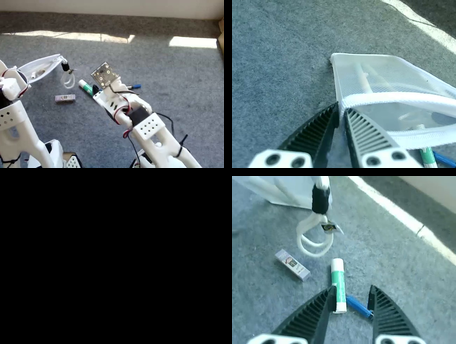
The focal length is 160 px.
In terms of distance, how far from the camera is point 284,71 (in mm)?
308

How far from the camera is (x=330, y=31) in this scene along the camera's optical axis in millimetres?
337

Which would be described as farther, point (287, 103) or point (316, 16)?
point (316, 16)

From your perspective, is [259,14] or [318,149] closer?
[318,149]

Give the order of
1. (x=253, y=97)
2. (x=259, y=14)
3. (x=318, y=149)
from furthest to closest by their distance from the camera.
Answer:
(x=259, y=14), (x=253, y=97), (x=318, y=149)

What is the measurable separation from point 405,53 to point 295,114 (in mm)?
255

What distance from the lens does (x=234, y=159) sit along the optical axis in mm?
265

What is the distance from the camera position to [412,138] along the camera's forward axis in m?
0.135

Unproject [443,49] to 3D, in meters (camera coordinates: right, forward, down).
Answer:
(0.216, 0.345, -0.076)

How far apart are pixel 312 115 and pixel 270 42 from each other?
0.172 m

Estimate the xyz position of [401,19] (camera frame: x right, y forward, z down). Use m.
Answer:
(0.128, 0.357, -0.146)

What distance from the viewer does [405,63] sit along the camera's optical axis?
31.7cm

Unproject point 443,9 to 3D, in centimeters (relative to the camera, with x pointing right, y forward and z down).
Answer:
(23.4, 37.2, -17.8)

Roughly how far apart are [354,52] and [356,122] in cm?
23.9

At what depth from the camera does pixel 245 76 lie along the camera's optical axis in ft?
0.987

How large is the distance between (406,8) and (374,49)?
0.131m

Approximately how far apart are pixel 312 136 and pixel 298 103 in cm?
21.0

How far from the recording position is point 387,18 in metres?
0.356

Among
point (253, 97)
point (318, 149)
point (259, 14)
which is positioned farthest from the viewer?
point (259, 14)

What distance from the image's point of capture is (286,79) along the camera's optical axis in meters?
0.305

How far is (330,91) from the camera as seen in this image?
0.304 metres

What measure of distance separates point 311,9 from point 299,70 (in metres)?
0.142

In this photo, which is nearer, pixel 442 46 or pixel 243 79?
pixel 243 79
